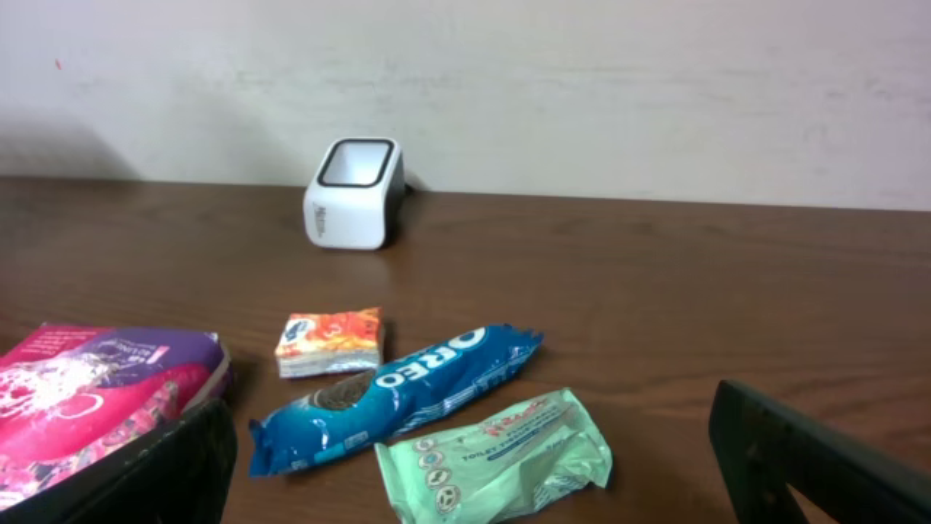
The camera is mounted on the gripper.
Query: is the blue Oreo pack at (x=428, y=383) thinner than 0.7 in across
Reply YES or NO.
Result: NO.
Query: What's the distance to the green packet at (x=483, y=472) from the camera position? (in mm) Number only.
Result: 235
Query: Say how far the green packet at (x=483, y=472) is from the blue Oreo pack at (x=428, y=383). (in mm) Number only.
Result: 74
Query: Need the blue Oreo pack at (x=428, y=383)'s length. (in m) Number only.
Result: 0.191
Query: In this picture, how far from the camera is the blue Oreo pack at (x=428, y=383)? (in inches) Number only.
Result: 11.6
